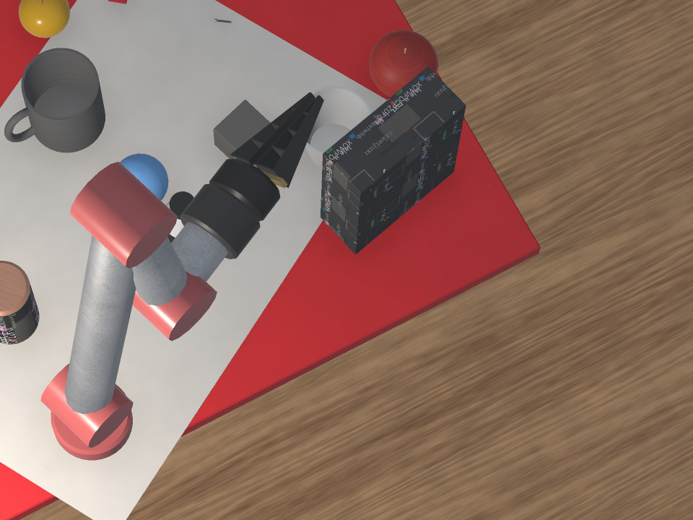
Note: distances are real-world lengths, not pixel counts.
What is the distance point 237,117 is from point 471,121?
980 mm

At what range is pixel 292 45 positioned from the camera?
309.9 centimetres

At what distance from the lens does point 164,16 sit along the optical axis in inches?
122.35

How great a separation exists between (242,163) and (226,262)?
15.09 inches

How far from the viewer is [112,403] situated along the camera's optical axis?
2.827 metres

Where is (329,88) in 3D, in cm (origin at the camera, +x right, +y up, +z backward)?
(-2.0, 20.2, -299.1)

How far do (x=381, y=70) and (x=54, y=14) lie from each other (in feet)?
1.310

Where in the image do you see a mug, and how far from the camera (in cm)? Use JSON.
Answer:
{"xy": [60, 102], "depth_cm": 306.5}

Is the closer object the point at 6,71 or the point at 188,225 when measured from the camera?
the point at 188,225

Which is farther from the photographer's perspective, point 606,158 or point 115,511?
point 606,158

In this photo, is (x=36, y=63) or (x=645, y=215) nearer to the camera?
(x=36, y=63)

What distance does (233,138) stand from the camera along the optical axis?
3003 mm

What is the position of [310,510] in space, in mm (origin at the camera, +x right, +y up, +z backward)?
(-53, -370, -3740)

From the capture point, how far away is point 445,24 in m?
3.986

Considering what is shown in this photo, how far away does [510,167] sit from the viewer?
12.841ft

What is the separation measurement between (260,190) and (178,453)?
1.196 m

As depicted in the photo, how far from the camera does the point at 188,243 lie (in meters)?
2.618

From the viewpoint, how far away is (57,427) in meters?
2.908
